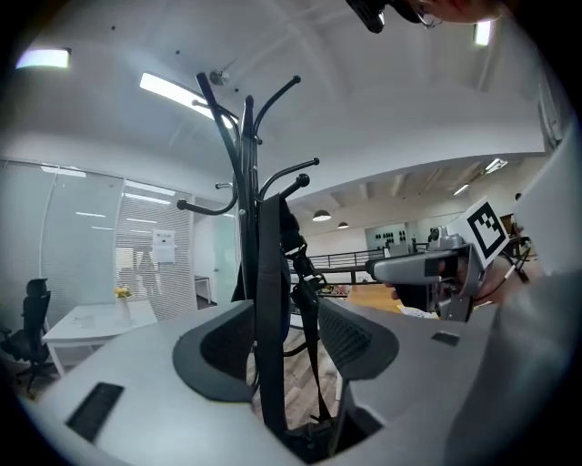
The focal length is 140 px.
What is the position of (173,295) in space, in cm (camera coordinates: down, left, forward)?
(85.0, 155.6, 143.8)

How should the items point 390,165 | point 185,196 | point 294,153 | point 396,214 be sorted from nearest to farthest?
point 390,165
point 185,196
point 294,153
point 396,214

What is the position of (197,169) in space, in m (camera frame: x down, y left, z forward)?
(-0.993, 1.419, 1.817)

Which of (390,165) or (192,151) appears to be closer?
(390,165)

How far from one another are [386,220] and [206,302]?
5.877 metres

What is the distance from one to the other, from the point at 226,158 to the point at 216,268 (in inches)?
86.79

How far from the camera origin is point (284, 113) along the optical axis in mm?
1705

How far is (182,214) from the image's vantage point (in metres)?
1.633

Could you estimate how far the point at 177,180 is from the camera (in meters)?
1.575

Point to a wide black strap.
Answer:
(270, 310)

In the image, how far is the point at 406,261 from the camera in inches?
4.98

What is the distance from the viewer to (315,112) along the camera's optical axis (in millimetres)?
1698

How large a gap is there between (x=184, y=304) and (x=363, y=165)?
3.043 metres

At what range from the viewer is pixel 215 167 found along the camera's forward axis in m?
2.052

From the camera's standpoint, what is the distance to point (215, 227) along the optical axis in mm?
2478

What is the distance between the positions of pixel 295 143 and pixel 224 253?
2393mm

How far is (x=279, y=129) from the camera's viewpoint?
202.2 centimetres

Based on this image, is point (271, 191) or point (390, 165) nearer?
point (390, 165)
